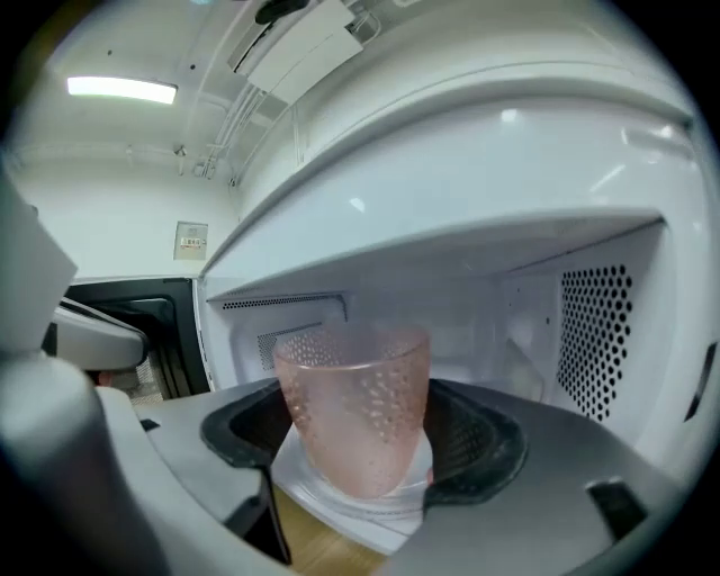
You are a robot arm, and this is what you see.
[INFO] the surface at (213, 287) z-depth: 12.0 cm
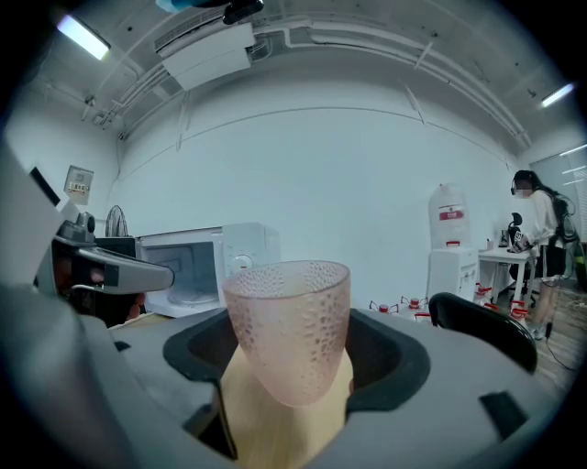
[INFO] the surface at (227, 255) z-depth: 24.9 cm
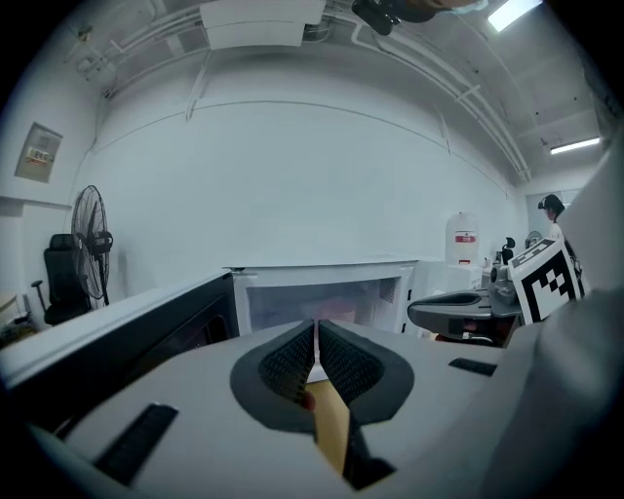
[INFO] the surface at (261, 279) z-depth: 19.3 cm
